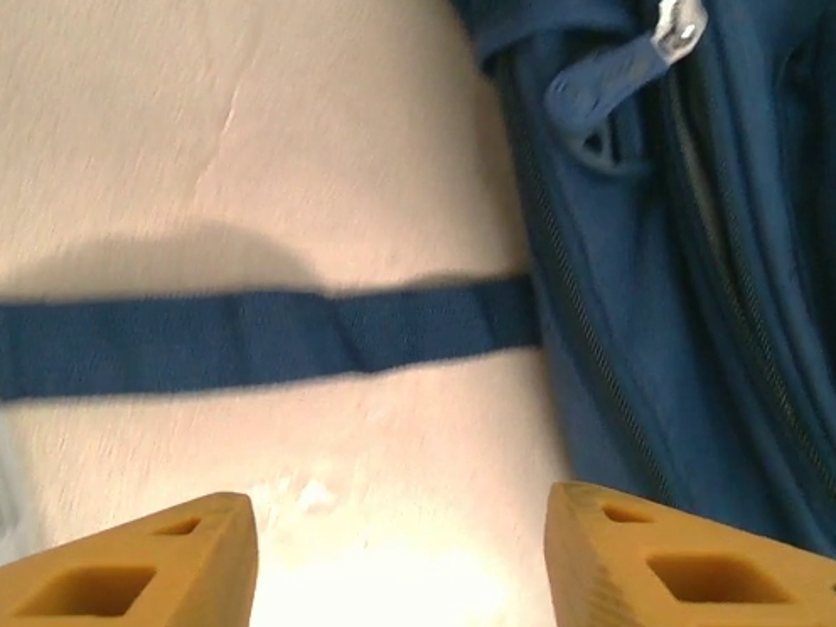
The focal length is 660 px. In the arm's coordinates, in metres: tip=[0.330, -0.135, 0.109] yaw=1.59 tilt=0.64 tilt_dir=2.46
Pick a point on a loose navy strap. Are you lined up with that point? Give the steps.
Loose navy strap: pixel (262, 339)
Going straight down, the gripper lands at: (245, 408)
Error right in the picture ≈ -0.002 m
Error up in the picture ≈ 0.021 m
Picture right, in the arm's axes = (cos(yaw), sin(yaw)) = (cos(1.59), sin(1.59)) = (-0.019, 1.000)
Picture up, in the arm's axes = (-sin(yaw), cos(yaw)) = (-1.000, -0.019)
Move = error right × picture right + error up × picture up = -0.002 × (-0.019, 1.000) + 0.021 × (-1.000, -0.019) = (-0.021, -0.002) m
Target = tip + move = (0.330, -0.135) + (-0.021, -0.002) = (0.309, -0.137) m
Distance to move = √((-0.021)² + (-0.002)²) = 0.021 m
Lined up (within 0.02 m)? 0.021 ≥ 0.02, so no
